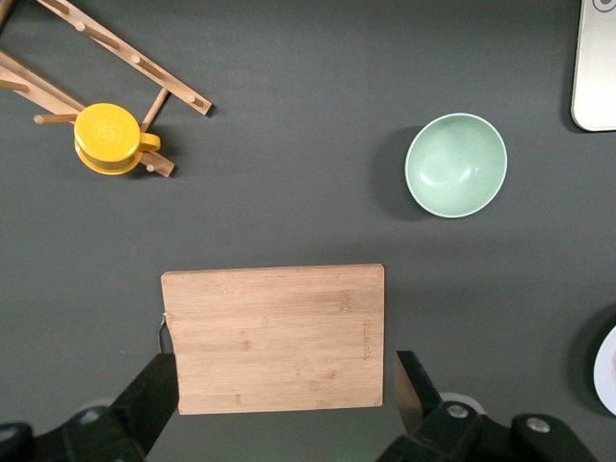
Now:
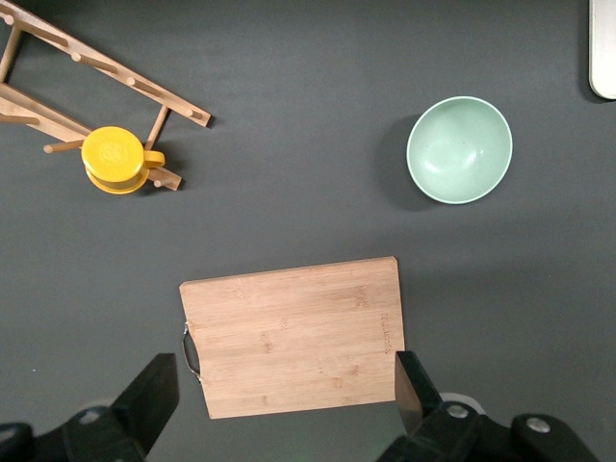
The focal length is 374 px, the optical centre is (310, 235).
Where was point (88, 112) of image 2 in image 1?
[81, 85]
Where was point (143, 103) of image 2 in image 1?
[142, 83]
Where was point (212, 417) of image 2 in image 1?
[181, 412]
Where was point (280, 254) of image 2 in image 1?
[268, 252]
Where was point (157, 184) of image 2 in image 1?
[149, 168]
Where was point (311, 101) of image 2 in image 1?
[315, 101]
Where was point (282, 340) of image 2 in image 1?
[262, 338]
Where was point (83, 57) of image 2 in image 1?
[87, 27]
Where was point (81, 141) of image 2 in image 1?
[73, 116]
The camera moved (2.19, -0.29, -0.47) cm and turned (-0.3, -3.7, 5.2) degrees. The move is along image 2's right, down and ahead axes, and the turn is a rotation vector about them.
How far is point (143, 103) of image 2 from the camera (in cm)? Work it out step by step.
Same point in image 1: (142, 83)
Lens distortion: small
Without the rotation = (142, 83) rotated by (0.3, 3.7, -5.2) degrees = (157, 99)
Parallax in x = 157 - 143 = 14 px
Pixels from centre = 157 - 310 = -153 px
Depth = (focal length × move right - pixels from centre × move ahead) / parallax = (374 × 2.19 - (-153) × (-0.47)) / 14 = (819.06 - 71.91) / 14 = 747.15 / 14 = 53.4 cm
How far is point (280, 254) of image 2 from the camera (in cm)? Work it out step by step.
Same point in image 1: (268, 252)
Lens distortion: small
Without the rotation = (268, 252) rotated by (0.3, 3.7, -5.2) degrees = (294, 253)
Parallax in x = 294 - 280 = 14 px
Pixels from centre = 294 - 310 = -16 px
Depth = (focal length × move right - pixels from centre × move ahead) / parallax = (374 × 2.19 - (-16) × (-0.47)) / 14 = (819.06 - 7.52) / 14 = 811.54 / 14 = 58.0 cm
